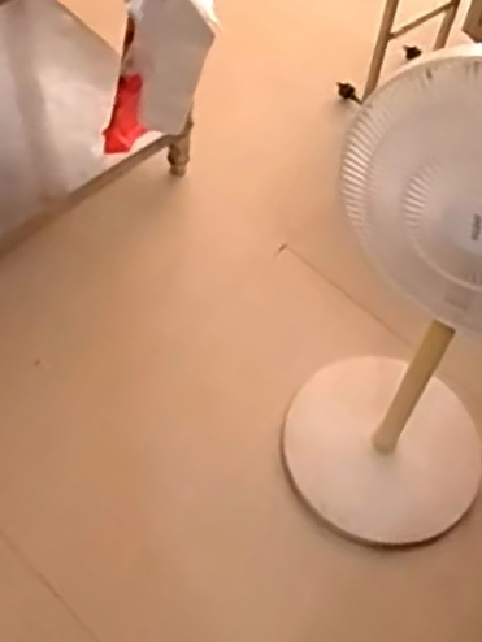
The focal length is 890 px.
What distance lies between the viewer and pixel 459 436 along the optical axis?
148.8cm

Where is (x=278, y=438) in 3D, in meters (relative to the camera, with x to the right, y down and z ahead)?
(0.066, 0.204, 1.574)

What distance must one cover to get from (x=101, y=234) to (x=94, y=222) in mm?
28

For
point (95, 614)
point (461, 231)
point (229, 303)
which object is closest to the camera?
point (461, 231)

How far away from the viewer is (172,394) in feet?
5.294

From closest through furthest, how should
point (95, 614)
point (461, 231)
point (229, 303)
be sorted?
point (461, 231) → point (95, 614) → point (229, 303)

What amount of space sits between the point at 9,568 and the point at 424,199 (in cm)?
82.5

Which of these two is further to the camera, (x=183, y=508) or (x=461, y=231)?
(x=183, y=508)

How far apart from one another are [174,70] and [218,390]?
1.877 feet

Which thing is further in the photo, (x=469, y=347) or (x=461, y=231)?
(x=469, y=347)

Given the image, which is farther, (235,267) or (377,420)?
(235,267)

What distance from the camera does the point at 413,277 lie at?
976 mm

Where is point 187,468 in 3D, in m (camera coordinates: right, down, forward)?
(-0.092, 0.254, 1.557)

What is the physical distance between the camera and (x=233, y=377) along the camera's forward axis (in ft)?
5.361

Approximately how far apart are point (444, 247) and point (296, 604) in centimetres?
74.7

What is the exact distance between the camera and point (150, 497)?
151.5 cm

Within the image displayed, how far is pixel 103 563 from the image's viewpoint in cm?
138.4

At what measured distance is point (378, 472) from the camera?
149.6 cm

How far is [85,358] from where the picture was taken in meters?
1.588

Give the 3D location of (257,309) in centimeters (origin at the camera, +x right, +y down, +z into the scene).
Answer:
(3.2, -2.2, 170.2)

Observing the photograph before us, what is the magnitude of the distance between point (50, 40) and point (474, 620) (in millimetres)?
1372

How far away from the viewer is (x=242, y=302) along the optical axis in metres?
1.713

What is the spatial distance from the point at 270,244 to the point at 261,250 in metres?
0.022
